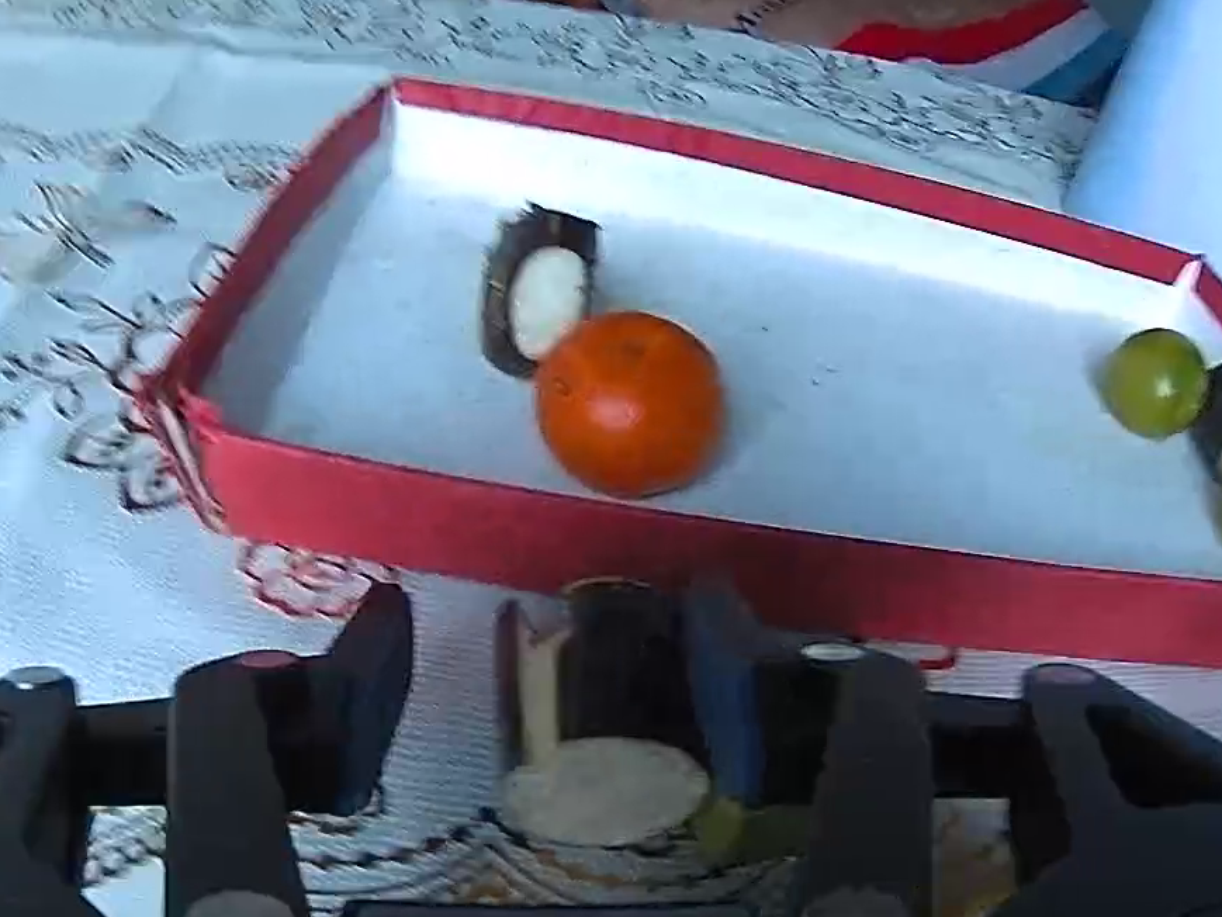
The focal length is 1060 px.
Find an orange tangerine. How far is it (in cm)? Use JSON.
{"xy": [627, 402], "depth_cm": 22.1}
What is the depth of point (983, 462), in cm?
27.0
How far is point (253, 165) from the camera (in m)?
0.35
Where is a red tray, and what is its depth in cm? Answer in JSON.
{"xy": [308, 470], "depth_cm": 18.3}
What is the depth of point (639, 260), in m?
0.33
